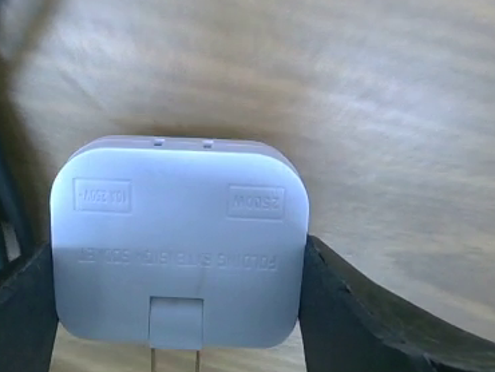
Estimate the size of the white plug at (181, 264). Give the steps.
Physical size ≈ 6.2 cm
Opposite edges: (54, 260), (302, 268)
Size in pixels = √((302 - 54)² + (268 - 260)²) = 248 px
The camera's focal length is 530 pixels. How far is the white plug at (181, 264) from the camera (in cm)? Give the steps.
Depth = focal length × physical size / size in pixels = 530 × 6.2 / 248 = 13.2 cm
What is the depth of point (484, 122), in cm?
17.0
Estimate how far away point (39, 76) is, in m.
0.17
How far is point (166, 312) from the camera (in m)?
0.14
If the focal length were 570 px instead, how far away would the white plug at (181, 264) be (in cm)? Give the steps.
Depth = focal length × physical size / size in pixels = 570 × 6.2 / 248 = 14.2 cm
